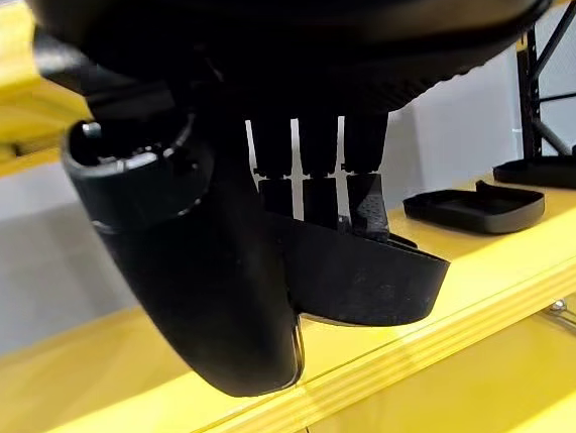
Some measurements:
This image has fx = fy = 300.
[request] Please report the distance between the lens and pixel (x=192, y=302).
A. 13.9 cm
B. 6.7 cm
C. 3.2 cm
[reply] B.
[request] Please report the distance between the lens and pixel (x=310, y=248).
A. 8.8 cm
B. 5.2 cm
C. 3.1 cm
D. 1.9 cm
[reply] A.
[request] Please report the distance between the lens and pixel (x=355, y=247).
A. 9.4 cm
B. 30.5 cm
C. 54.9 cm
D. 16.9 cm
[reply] A.
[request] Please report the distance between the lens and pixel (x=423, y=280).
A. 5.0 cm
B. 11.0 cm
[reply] B.
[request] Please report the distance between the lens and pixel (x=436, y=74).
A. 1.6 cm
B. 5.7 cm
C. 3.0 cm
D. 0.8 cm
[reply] B.
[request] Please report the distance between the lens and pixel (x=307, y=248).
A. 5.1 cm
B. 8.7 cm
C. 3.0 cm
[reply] B.
